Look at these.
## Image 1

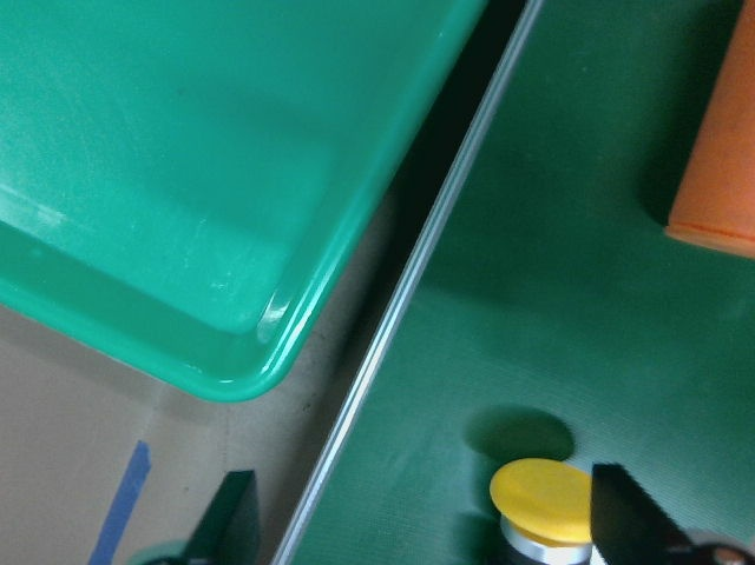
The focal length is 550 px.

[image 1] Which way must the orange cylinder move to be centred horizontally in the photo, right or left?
left
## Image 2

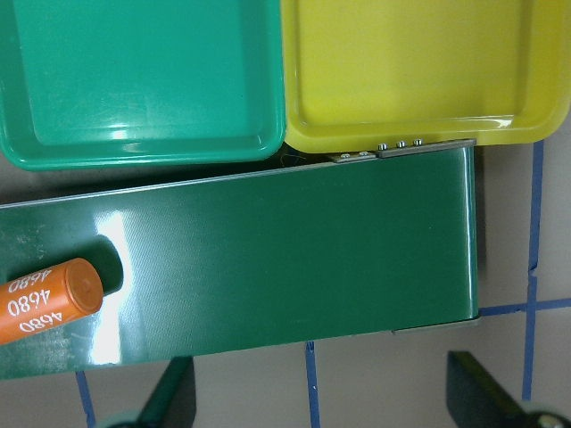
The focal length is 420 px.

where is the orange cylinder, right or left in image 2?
left
